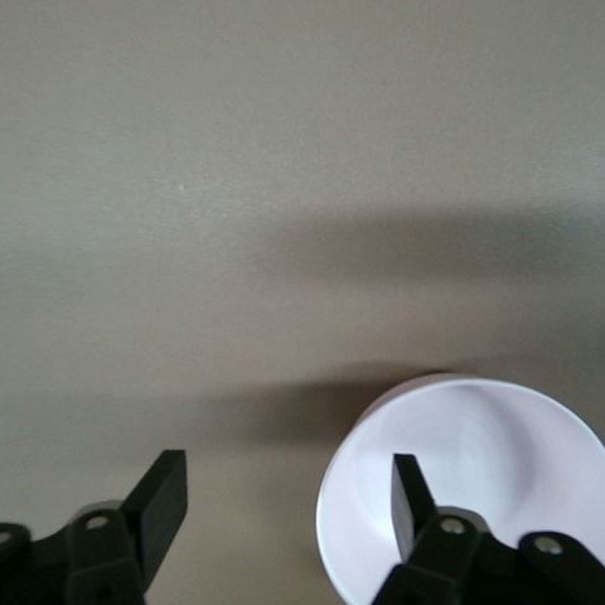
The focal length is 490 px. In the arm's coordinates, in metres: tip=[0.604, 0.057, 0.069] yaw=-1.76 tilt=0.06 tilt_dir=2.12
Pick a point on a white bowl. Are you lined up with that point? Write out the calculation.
White bowl: pixel (504, 454)
Where the gripper would land: (303, 421)
Error right in the image ≈ 0.094 m
Error up in the image ≈ -0.017 m
Image right, in the arm's axes = (cos(yaw), sin(yaw)) = (cos(-1.76), sin(-1.76)) = (-0.188, -0.982)
Image up, in the arm's axes = (-sin(yaw), cos(yaw)) = (0.982, -0.188)
Move = error right · image right + error up · image up = 0.094 · (-0.188, -0.982) + (-0.017) · (0.982, -0.188) = (-0.034, -0.089) m
New position = tip + move = (0.604, 0.057) + (-0.034, -0.089) = (0.570, -0.032) m
Distance to move = √((-0.034)² + (-0.089)²) = 0.095 m
Lined up (within 0.02 m)? 0.095 ≥ 0.02, so no
